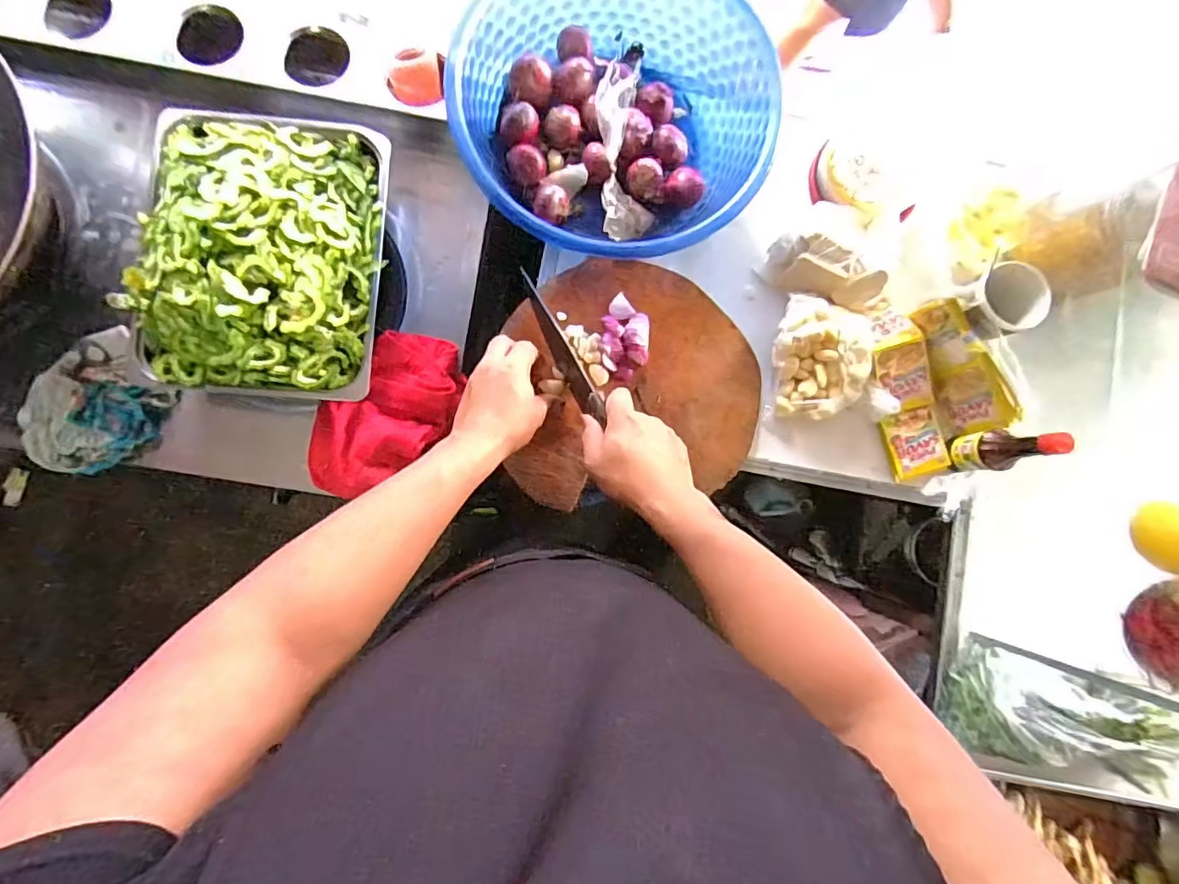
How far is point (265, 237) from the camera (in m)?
0.532
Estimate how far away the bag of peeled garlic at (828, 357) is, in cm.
65.0
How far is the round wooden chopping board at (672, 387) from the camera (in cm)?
65.4
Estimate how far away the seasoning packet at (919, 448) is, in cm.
68.0
